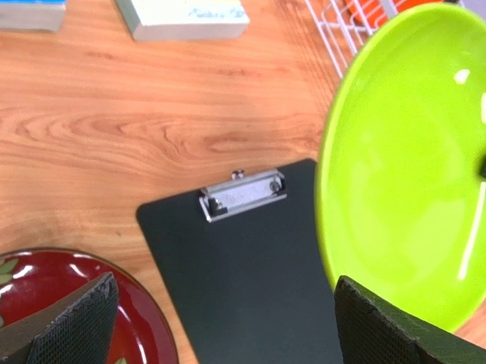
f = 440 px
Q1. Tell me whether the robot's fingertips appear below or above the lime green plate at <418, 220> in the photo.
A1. Below.

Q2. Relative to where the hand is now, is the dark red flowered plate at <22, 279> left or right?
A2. Left.

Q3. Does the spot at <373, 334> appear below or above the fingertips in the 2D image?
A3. Below.

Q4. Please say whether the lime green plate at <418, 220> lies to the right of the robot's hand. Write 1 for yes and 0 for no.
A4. 1

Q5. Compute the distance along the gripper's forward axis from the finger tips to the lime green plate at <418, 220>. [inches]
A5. 2.6 inches.

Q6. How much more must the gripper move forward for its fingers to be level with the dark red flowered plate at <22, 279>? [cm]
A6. 6.4 centimeters.

